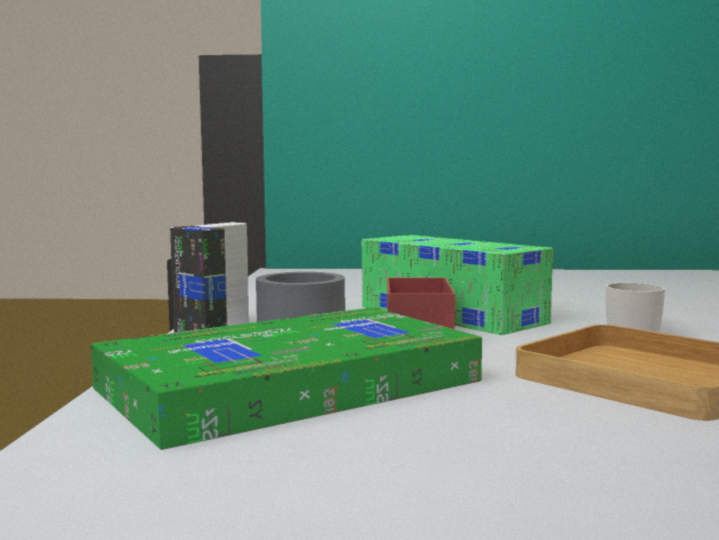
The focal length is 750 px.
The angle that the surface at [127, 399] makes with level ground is 90°.
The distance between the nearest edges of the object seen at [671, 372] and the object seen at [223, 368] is 1.3 inches.
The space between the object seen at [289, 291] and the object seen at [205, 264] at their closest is 4.6 inches.
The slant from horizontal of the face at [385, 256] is 90°.
